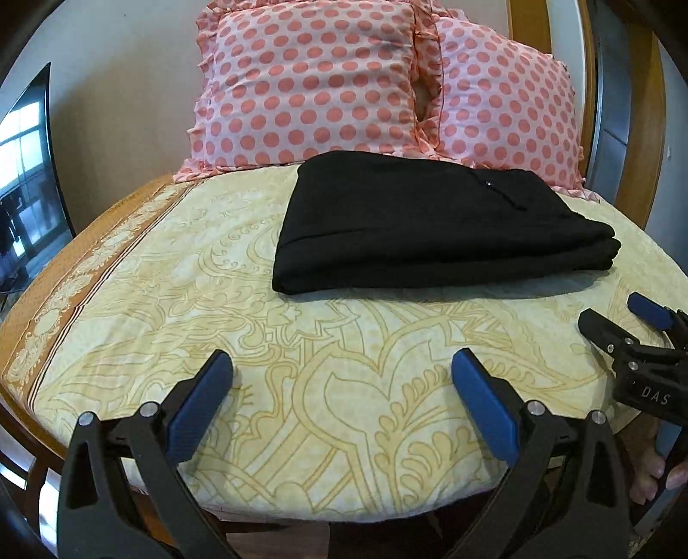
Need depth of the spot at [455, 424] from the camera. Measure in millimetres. 91
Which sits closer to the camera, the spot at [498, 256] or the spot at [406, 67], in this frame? spot at [498, 256]
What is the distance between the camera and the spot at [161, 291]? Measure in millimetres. 156
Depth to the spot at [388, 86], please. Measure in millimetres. 393
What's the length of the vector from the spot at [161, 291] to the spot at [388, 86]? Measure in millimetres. 491
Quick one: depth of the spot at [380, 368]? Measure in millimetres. 117
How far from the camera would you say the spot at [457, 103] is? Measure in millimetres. 412
